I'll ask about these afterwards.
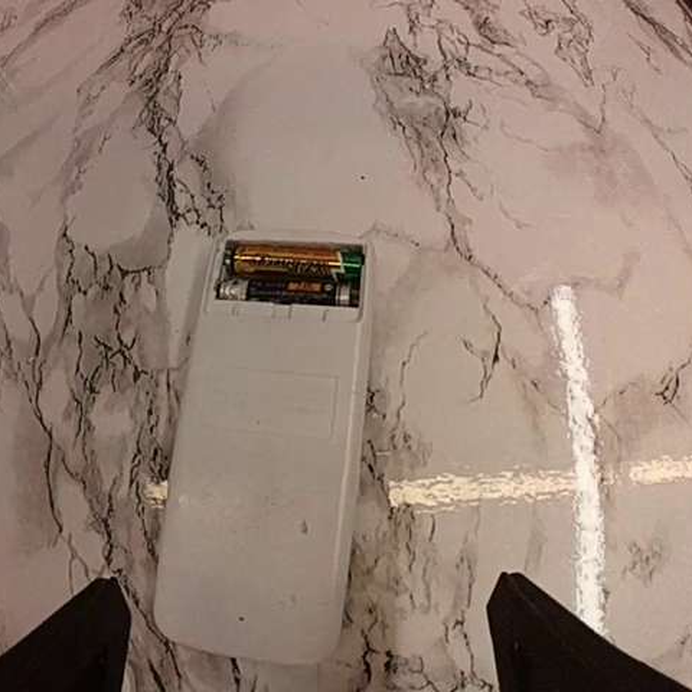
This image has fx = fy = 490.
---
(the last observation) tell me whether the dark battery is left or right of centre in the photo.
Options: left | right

left

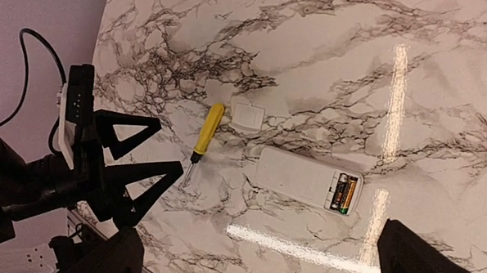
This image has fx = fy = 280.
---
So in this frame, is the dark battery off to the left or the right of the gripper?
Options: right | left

right

